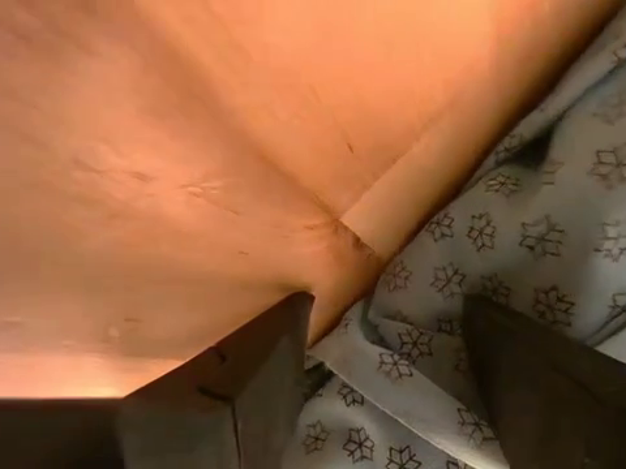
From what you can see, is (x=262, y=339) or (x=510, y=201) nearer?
(x=262, y=339)

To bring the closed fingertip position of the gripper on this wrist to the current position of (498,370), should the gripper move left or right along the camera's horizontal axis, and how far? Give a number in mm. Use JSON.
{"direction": "right", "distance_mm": 19}

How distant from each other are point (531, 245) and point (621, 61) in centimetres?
4.7

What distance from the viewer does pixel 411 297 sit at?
0.11 meters

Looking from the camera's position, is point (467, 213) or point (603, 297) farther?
point (467, 213)

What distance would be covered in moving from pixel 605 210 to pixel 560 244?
1.1cm

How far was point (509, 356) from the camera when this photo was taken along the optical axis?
0.08m

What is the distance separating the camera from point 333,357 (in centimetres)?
10.5

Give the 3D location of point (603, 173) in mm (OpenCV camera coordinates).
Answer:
(64, -13, 87)

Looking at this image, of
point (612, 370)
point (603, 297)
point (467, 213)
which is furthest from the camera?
point (467, 213)

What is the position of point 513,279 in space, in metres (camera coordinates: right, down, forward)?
(0.047, 0.011, 0.095)

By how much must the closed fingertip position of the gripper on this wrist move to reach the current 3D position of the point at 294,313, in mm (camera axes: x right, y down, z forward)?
(-24, -2, -15)

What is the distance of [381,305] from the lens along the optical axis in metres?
0.11

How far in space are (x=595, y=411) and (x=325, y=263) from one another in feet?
0.21

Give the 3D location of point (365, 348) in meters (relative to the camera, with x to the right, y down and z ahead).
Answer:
(0.013, 0.029, 0.105)

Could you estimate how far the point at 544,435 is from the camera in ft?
0.23

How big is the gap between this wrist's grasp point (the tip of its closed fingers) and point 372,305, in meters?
0.006

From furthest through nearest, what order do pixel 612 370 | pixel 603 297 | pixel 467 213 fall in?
pixel 467 213
pixel 603 297
pixel 612 370

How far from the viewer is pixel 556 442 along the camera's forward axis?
0.07 meters

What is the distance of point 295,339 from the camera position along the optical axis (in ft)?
0.30

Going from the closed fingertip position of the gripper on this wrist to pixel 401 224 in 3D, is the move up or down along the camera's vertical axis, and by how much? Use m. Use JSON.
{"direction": "up", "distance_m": 0.022}

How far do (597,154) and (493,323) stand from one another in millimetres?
45

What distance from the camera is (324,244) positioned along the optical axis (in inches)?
4.03

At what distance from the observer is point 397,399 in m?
0.10

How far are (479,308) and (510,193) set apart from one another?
0.097ft

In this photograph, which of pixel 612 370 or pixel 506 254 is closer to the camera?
pixel 612 370
